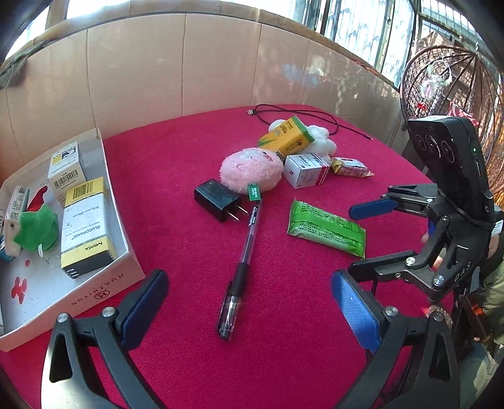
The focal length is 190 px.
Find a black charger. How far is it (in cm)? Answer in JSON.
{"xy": [221, 202], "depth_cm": 18.4}
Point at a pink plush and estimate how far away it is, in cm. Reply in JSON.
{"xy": [252, 165], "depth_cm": 19.5}
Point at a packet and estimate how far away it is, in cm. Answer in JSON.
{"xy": [310, 223], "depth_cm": 19.0}
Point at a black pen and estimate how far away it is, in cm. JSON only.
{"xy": [231, 303], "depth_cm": 13.2}
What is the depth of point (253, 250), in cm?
17.4
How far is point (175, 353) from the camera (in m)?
0.104
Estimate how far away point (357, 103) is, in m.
0.803
